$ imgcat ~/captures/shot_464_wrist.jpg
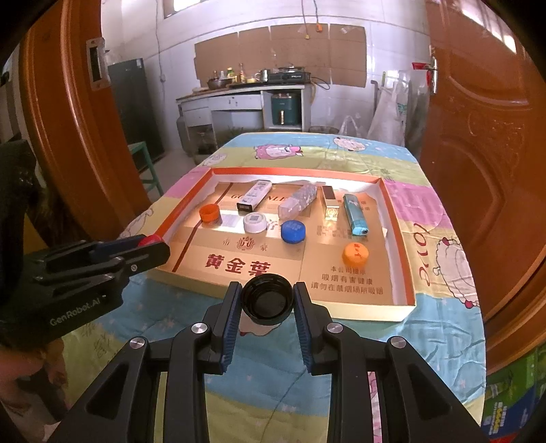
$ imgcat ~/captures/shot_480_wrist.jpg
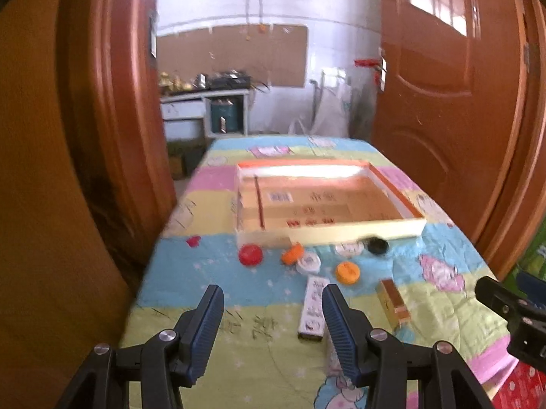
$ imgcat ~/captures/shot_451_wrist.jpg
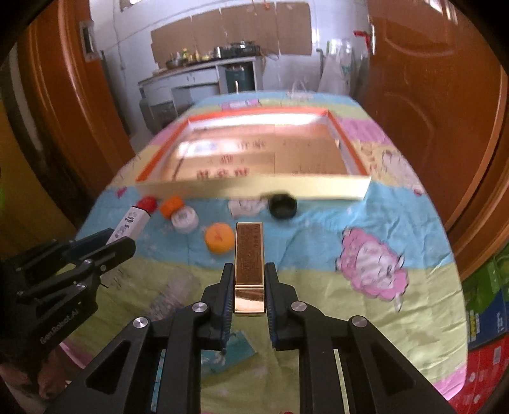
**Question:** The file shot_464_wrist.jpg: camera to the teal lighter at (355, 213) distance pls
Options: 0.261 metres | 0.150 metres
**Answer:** 0.261 metres

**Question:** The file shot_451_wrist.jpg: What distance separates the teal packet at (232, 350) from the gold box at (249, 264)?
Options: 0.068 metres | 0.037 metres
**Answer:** 0.068 metres

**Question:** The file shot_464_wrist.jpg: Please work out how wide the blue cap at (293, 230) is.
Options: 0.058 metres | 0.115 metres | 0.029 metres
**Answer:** 0.029 metres

